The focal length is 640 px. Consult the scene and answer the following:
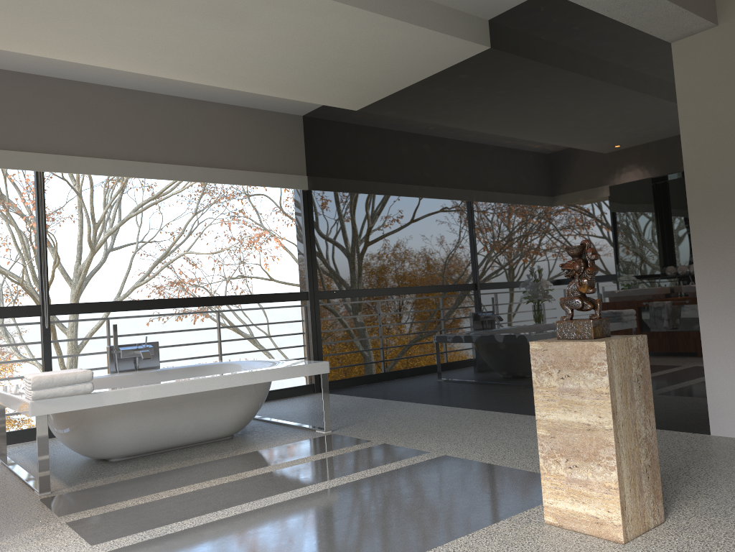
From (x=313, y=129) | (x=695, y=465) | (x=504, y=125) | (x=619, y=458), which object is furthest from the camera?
(x=313, y=129)

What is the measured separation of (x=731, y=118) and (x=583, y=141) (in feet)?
3.05

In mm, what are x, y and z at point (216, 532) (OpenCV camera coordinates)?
(-619, 1078, 2608)

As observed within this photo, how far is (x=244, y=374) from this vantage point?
4180mm

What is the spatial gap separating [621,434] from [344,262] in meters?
4.35

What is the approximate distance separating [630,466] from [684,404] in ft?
5.90

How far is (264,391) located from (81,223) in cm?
1578

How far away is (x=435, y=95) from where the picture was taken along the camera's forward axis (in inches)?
211

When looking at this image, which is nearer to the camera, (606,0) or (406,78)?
(606,0)

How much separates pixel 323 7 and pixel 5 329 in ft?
58.3

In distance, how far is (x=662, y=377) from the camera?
12.7 ft

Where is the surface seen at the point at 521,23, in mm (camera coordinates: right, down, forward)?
(1124, -1796, 4649)

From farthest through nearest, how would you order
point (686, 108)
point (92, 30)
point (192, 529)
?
point (92, 30) > point (686, 108) > point (192, 529)

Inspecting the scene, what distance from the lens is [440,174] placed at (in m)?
5.33

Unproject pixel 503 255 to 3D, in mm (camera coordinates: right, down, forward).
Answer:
(1031, -107, 4824)

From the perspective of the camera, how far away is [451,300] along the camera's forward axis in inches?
207

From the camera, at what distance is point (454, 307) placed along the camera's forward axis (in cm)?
523

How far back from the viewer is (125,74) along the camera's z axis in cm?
545

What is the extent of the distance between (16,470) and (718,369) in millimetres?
4249

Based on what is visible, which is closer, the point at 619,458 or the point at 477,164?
the point at 619,458

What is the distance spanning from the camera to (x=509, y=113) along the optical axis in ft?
15.6

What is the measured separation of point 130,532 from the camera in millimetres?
2694

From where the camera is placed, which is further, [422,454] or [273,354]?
[273,354]
